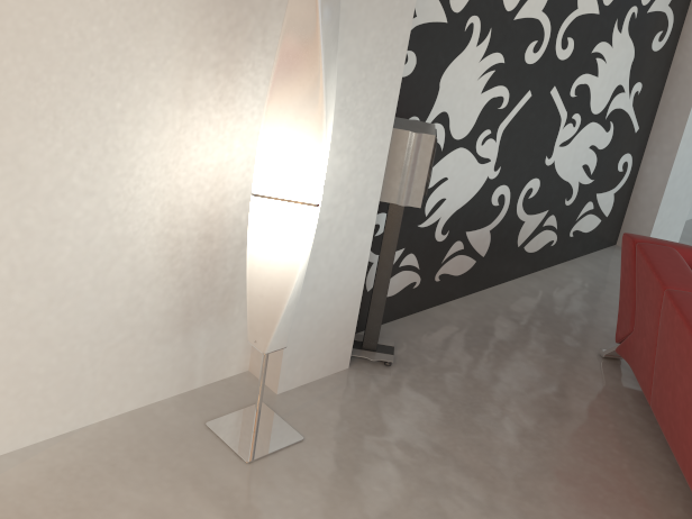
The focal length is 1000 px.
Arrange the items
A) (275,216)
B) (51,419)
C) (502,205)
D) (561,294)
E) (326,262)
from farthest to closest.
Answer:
(561,294), (502,205), (326,262), (51,419), (275,216)

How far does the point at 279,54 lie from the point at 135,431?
5.14 ft

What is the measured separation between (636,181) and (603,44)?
3.80 feet

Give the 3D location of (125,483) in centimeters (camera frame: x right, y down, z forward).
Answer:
(-78, 79, 356)

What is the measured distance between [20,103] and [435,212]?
85.1 inches

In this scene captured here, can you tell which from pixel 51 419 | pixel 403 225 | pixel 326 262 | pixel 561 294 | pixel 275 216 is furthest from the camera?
pixel 561 294

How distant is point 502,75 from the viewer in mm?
4554

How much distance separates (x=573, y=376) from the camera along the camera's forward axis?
182 inches

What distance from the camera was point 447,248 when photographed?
4.88 meters

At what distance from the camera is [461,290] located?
5.13 meters

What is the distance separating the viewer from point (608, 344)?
16.3ft

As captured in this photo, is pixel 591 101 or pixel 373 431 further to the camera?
pixel 591 101

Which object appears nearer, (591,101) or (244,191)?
(244,191)

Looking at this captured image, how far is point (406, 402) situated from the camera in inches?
167

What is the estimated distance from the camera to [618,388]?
4.60 metres

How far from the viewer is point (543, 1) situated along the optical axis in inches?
178

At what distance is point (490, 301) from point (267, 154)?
222 centimetres

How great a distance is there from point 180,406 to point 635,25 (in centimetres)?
303

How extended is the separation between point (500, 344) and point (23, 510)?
7.69ft

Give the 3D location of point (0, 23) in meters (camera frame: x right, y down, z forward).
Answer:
(-0.98, -0.67, 2.89)

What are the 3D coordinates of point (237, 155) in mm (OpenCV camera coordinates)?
(-399, -384, 3705)

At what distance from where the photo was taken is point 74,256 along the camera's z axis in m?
3.43

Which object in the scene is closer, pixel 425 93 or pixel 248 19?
pixel 248 19
